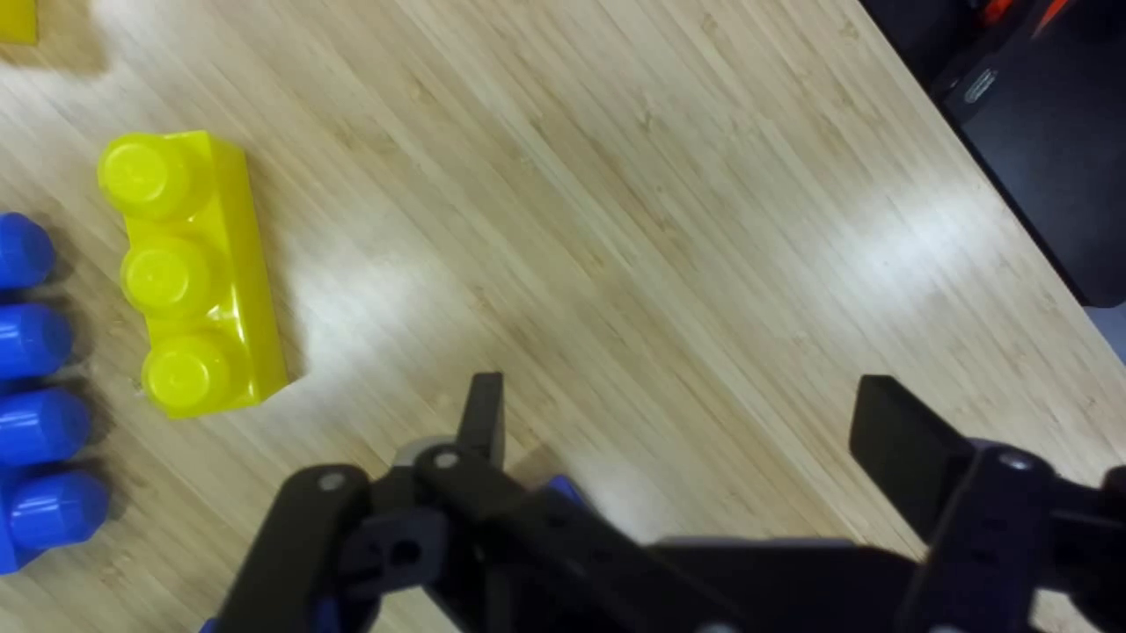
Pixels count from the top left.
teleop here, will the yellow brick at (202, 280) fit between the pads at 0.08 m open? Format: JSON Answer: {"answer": true}
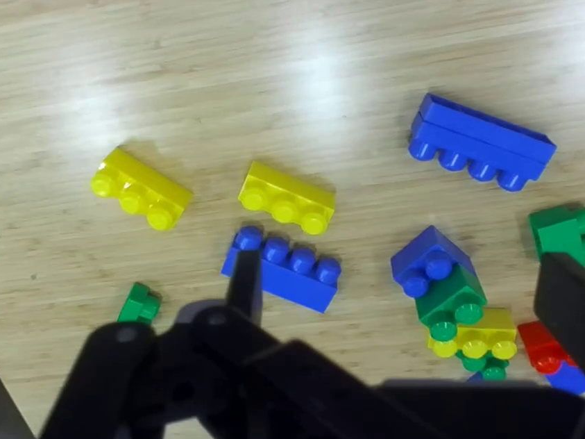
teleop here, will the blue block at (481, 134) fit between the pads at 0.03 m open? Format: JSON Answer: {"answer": false}
